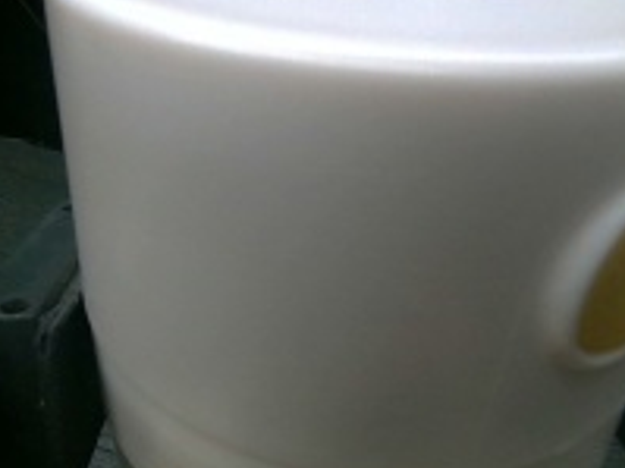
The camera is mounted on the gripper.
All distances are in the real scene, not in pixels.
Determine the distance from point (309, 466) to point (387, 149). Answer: 3 cm
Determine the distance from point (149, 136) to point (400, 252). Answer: 2 cm
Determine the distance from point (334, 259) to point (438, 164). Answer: 1 cm
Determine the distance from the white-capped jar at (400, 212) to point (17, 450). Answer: 5 cm
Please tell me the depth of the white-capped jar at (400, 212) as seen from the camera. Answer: 5 cm
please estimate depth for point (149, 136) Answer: 5 cm
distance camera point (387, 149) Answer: 4 cm
